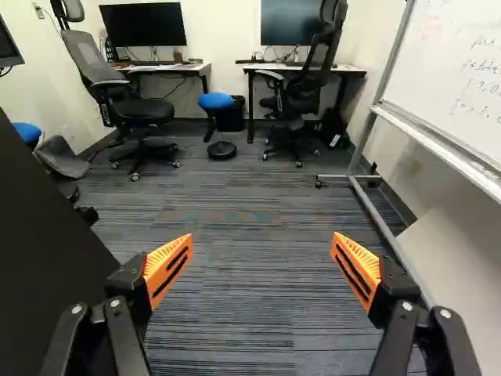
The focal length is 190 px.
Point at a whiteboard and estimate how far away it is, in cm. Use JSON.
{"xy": [444, 81], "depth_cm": 74.7}
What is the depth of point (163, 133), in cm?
248.2
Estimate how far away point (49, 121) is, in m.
1.584
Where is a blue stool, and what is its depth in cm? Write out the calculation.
Position in the image: (214, 103)
Edges: (214, 92), (220, 159)
Apparent span = sqrt((220 - 214)**2 + (159 - 92)**2) = 67 px
True span ~ 60.5 cm
Distance = focal length * true span / apparent span = 190 * 60.5 / 67 = 171.6 cm
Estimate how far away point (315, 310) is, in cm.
87.7
